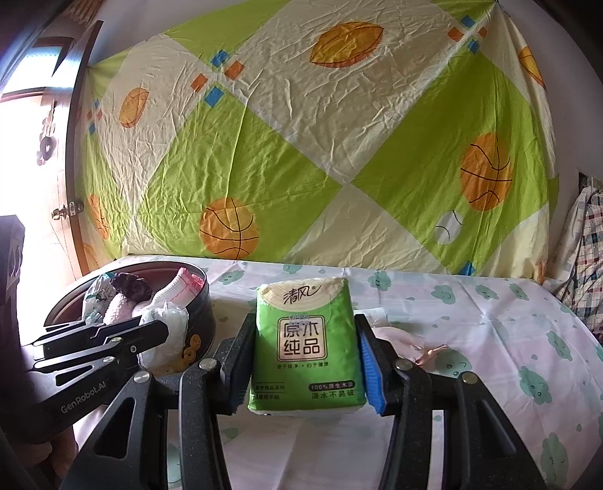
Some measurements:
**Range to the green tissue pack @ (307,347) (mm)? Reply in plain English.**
Maybe 96 mm.

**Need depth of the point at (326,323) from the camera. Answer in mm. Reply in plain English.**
103 mm, roughly.

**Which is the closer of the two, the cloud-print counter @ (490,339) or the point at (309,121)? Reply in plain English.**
The cloud-print counter @ (490,339) is closest.

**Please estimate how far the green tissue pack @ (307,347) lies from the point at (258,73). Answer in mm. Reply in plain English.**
About 480 mm apart.

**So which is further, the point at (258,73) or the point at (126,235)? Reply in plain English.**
The point at (126,235), by depth.

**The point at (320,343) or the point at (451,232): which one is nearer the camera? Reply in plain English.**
The point at (320,343) is closer to the camera.

